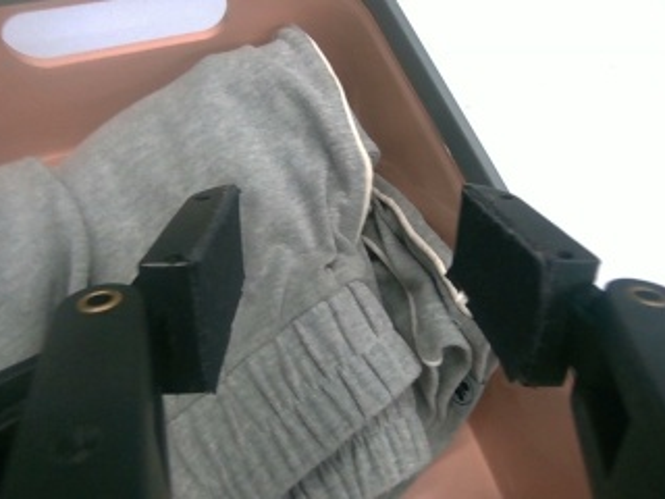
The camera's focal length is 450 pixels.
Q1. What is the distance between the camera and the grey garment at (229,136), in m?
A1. 0.172

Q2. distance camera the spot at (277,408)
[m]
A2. 0.145

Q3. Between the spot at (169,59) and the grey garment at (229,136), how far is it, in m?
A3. 0.057

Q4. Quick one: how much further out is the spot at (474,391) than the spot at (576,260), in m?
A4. 0.086

